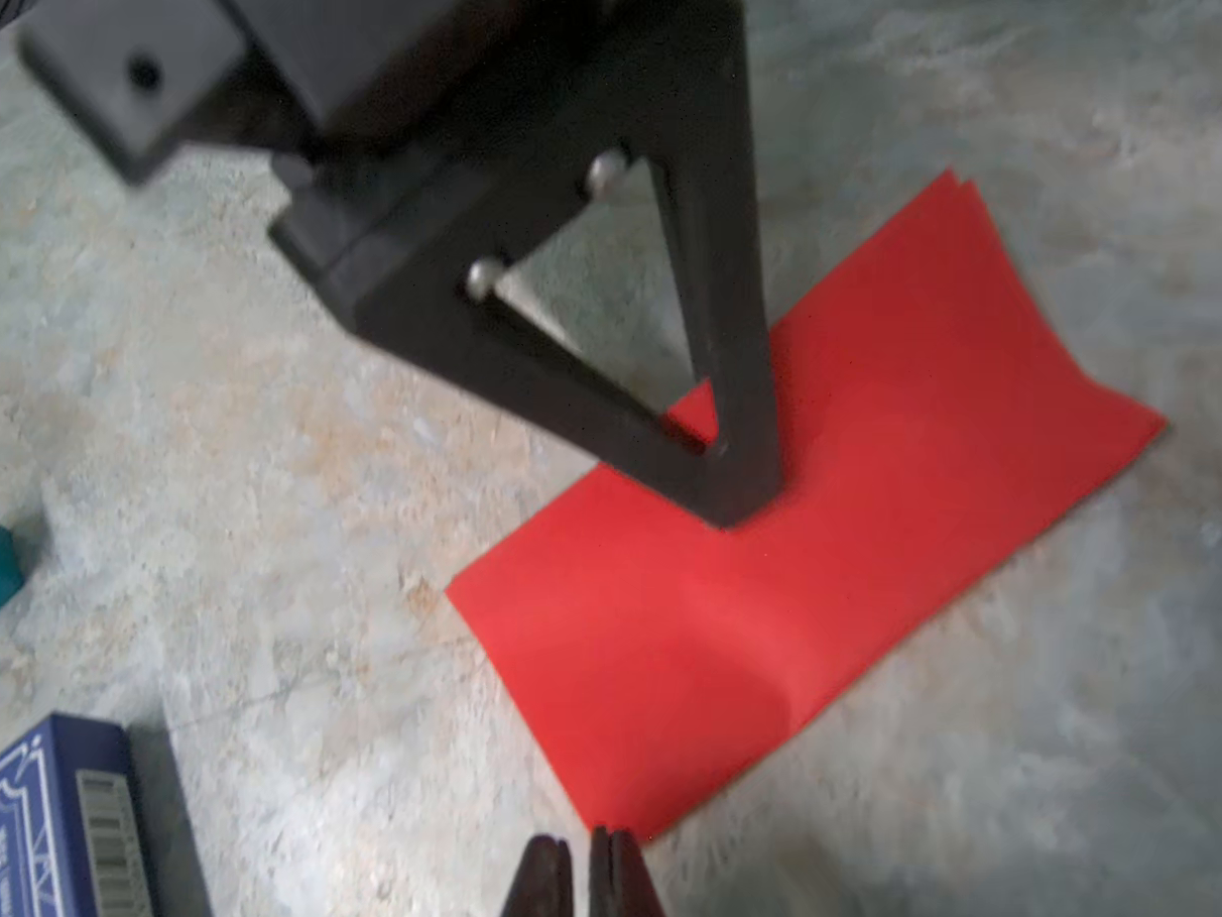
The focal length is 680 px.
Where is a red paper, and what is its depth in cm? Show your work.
Position in the image: (674, 642)
Edges: (532, 731), (1040, 316)
Apparent size = √((1040 - 532)² + (731 - 316)²) = 656 px
Real size ≈ 12.2 cm
Depth = focal length · real size / apparent size = 680 · 12.2 / 656 = 12.6 cm
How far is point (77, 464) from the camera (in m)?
0.204
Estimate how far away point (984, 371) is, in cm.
13.0
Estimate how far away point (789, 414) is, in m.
0.136
